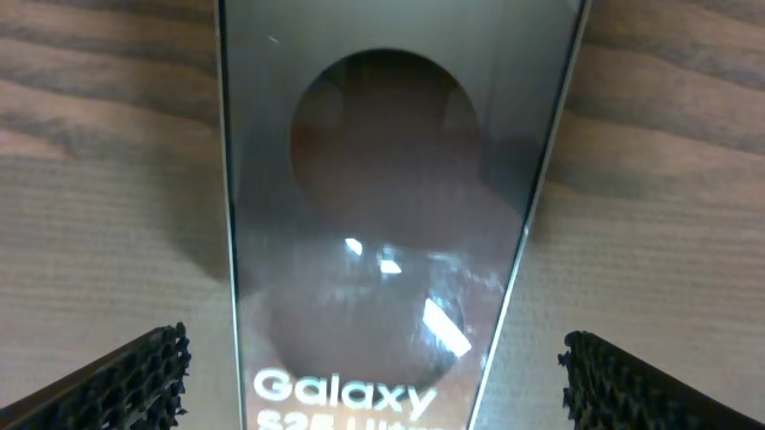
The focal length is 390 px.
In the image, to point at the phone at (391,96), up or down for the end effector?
up
